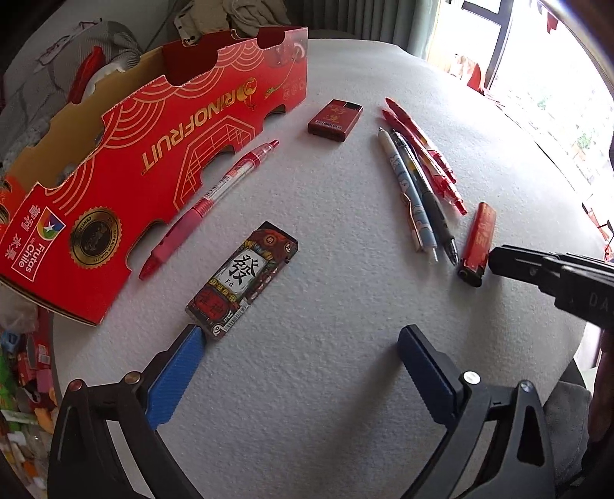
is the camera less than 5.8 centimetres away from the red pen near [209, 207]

no

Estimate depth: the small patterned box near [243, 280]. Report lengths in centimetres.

roughly 10.9 centimetres

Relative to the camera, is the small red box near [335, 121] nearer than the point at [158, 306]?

no

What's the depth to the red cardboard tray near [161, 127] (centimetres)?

roughly 9.2 centimetres

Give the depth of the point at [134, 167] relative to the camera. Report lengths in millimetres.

roughly 90 millimetres

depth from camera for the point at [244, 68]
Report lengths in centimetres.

roughly 11.5 centimetres

